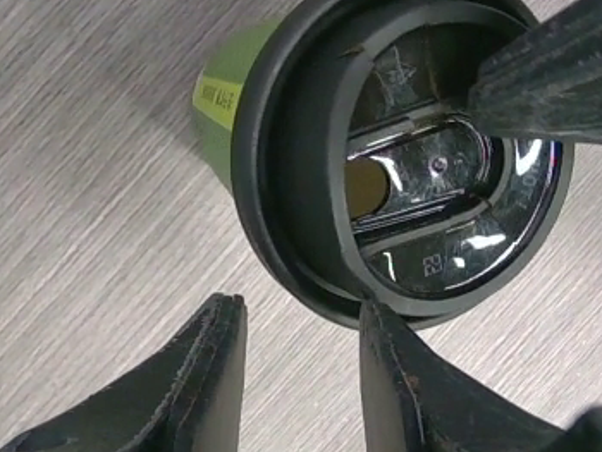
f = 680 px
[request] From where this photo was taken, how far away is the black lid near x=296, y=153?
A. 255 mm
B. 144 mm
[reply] B
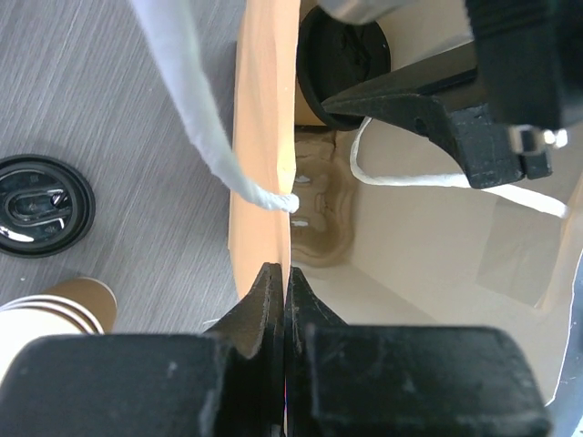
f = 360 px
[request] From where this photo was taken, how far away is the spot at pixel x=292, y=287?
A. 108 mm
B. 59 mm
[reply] A
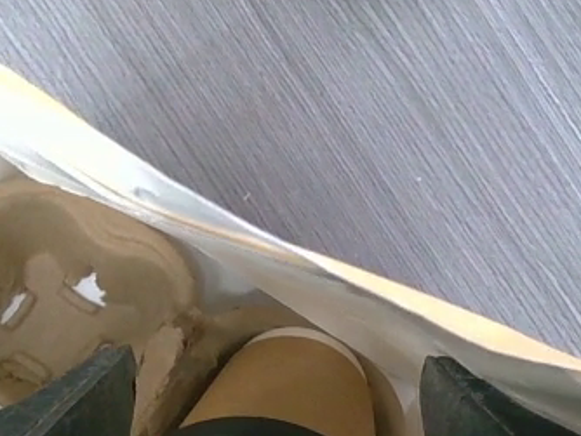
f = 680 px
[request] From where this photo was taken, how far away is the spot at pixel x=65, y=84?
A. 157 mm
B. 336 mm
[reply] B
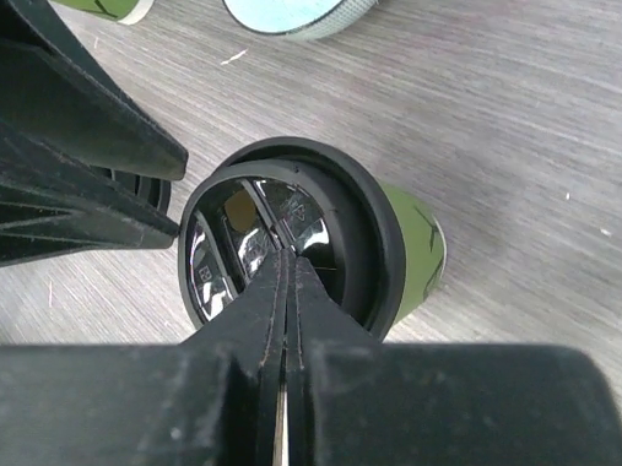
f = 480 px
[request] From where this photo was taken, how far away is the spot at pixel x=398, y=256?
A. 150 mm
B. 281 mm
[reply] A
